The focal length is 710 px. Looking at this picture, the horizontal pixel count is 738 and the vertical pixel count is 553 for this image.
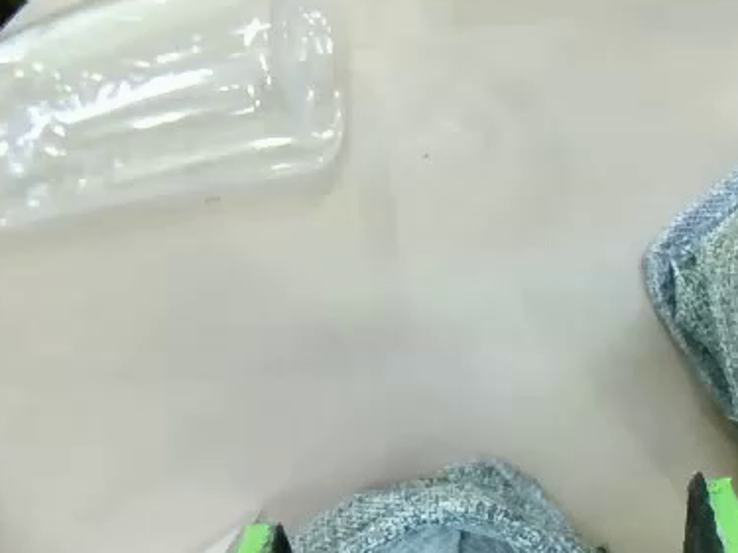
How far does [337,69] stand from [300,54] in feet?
0.064

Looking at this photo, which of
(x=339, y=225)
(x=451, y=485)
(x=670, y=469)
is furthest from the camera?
(x=339, y=225)

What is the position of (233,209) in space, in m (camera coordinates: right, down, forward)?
(-0.055, -0.027, 0.287)

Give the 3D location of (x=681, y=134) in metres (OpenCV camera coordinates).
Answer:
(0.114, -0.054, 0.242)

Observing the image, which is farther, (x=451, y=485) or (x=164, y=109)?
(x=164, y=109)

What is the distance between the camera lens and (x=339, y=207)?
10.79 inches

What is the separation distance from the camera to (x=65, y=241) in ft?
1.016

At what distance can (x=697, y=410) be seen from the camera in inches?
8.87

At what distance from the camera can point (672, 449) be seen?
22.6 centimetres

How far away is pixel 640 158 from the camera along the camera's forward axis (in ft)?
0.805

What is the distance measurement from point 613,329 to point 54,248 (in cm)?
24.5

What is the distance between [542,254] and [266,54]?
14.4 cm

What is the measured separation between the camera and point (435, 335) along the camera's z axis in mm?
256

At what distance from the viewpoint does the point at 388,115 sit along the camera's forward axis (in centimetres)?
27.5

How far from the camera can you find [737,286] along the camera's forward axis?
0.153m

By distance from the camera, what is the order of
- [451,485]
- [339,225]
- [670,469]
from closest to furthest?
1. [451,485]
2. [670,469]
3. [339,225]

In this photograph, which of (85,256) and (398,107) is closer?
(398,107)

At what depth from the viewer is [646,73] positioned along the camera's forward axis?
0.249 meters

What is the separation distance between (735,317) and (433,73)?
0.523 ft

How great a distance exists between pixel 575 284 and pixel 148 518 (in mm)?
195

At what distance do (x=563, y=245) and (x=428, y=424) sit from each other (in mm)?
81

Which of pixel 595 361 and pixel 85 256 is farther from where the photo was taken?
pixel 85 256

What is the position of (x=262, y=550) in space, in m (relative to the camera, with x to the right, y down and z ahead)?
(-0.020, 0.049, 0.122)
